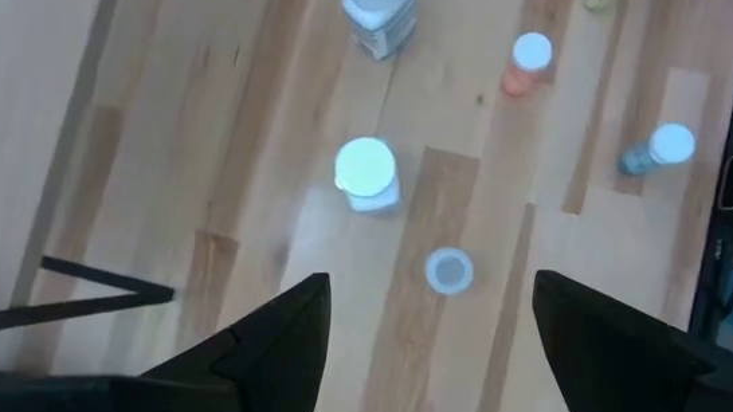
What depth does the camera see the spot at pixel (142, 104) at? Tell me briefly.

It's 39.9 centimeters away.

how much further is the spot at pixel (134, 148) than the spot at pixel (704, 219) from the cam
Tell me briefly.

About 6.9 centimeters further away.

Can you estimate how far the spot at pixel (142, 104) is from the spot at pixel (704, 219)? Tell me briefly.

approx 48.3 centimeters

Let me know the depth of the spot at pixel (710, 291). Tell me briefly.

32.0 centimeters or so.

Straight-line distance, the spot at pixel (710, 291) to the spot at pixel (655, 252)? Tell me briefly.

Roughly 5.1 centimeters.

